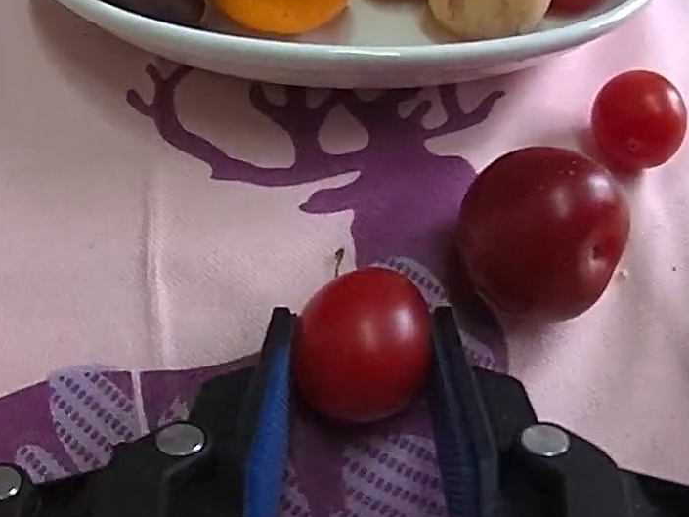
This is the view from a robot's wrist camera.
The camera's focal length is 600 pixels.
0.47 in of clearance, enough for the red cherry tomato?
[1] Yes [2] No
2

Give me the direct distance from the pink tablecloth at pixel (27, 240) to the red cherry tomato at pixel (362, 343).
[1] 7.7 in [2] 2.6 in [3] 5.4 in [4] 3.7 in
4

